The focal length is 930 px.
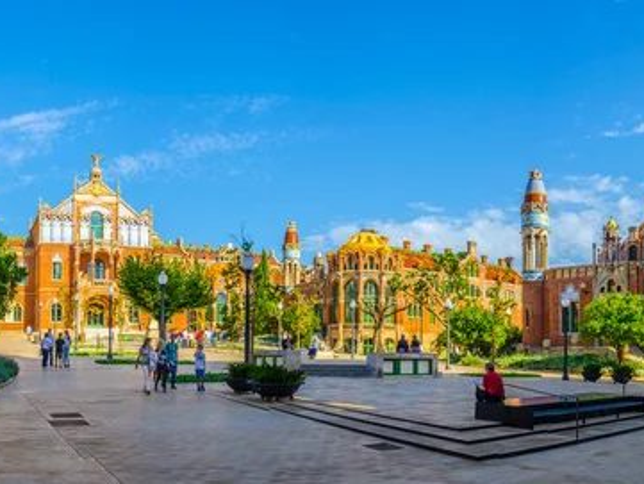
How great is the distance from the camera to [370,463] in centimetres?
1456

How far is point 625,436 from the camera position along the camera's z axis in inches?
733

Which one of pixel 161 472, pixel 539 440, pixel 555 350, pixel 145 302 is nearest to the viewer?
pixel 161 472

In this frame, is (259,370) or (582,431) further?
(259,370)

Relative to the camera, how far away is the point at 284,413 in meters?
21.4

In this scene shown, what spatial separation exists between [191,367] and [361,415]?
902 inches

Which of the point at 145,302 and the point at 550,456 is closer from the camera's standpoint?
the point at 550,456

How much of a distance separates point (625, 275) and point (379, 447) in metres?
55.0

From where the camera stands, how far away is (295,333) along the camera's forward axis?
72350 mm

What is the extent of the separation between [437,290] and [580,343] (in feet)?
37.4

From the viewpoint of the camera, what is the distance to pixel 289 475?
43.5 ft

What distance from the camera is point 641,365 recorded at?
49363mm

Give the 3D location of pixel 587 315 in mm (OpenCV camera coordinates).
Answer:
(16657, 4590, 58868)

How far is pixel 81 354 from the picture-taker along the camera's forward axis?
5179 centimetres

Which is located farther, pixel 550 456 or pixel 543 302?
pixel 543 302

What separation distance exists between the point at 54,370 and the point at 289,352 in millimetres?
10536

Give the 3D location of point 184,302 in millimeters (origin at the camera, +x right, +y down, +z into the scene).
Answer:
(-8856, 3908, 59371)

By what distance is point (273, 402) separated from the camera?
23547 mm

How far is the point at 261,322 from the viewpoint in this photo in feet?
229

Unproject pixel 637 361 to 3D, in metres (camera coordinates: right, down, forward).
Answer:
(17.94, 6.80, 53.48)

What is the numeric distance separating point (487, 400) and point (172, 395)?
10265 mm

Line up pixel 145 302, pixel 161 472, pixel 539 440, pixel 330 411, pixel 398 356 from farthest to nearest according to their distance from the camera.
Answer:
1. pixel 145 302
2. pixel 398 356
3. pixel 330 411
4. pixel 539 440
5. pixel 161 472

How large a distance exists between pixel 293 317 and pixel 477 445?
5405cm
